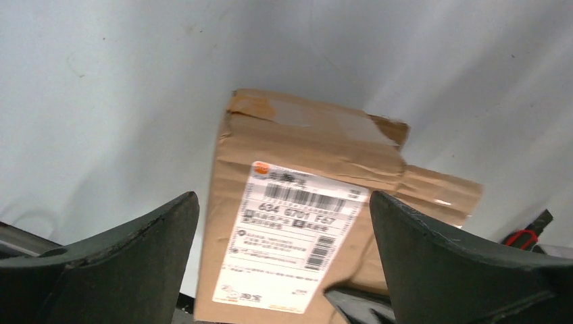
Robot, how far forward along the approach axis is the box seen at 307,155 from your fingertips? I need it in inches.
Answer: Around 1.2 inches.
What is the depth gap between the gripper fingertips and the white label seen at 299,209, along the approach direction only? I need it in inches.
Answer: Around 0.5 inches.
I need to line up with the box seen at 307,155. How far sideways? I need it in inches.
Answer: Right 0.5 inches.
